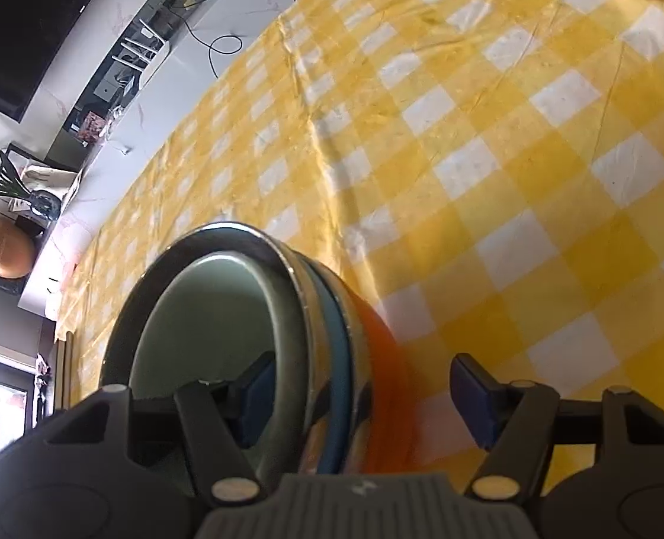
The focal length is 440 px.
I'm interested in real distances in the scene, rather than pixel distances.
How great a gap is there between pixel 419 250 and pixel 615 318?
0.097 m

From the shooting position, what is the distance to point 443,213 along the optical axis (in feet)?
0.666

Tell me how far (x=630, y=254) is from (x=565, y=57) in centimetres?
11.3

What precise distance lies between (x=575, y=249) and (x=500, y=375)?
0.187ft

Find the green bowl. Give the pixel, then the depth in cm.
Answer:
[202,319], 16.0 cm

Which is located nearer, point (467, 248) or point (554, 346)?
point (554, 346)

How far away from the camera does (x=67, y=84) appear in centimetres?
147.1

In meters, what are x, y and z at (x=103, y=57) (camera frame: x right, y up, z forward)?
(-0.917, 0.821, 1.440)

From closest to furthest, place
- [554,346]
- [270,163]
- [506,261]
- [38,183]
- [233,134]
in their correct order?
[554,346], [506,261], [270,163], [233,134], [38,183]

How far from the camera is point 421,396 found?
0.177m

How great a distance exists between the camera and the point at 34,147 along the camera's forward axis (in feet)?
5.342

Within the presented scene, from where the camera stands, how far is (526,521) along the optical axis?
4.7 centimetres

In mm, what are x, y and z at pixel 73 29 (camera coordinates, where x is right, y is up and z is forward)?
(-1010, 896, 1304)

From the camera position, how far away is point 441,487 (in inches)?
2.18

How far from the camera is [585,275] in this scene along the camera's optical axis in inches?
5.77

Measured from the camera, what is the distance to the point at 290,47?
1.308ft

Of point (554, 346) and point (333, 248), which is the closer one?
point (554, 346)

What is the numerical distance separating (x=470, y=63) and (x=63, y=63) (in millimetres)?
1788
